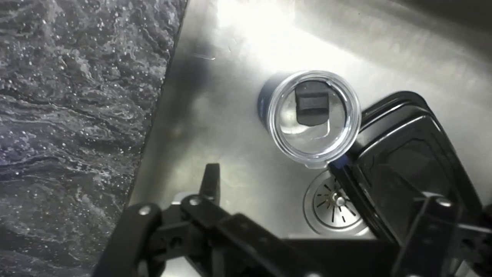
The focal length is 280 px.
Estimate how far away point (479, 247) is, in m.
0.112
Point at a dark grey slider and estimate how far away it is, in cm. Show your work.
Position in the image: (311, 104)
Opposite edges: (311, 80), (312, 126)
Size in the image = √((312 - 311)² + (126 - 80)²) = 46 px
Real size ≈ 4.3 cm
Distance = focal length · real size / size in the image = 280 · 4.3 / 46 = 26.2 cm
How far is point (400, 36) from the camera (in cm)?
35.3
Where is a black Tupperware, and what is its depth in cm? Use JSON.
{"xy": [411, 154], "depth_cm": 34.3}
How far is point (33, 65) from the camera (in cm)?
21.3
